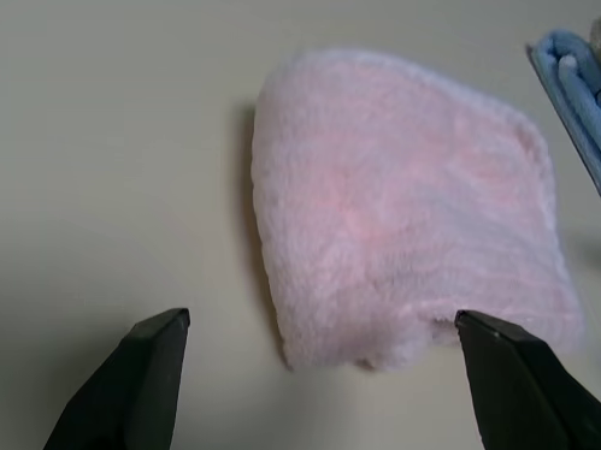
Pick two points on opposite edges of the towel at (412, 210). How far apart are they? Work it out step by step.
Real size ~ 11.7 cm
Opposite edges: (398, 58), (426, 346)
Apparent size = sqrt((426 - 398)**2 + (346 - 58)**2) = 289 px
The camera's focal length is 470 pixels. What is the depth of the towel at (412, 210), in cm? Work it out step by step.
Depth = focal length * real size / apparent size = 470 * 11.7 / 289 = 19.0 cm
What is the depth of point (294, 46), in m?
0.262
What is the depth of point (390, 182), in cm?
18.8
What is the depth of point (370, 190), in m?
0.184
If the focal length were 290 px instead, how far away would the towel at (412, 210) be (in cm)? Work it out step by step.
Depth = focal length * real size / apparent size = 290 * 11.7 / 289 = 11.7 cm
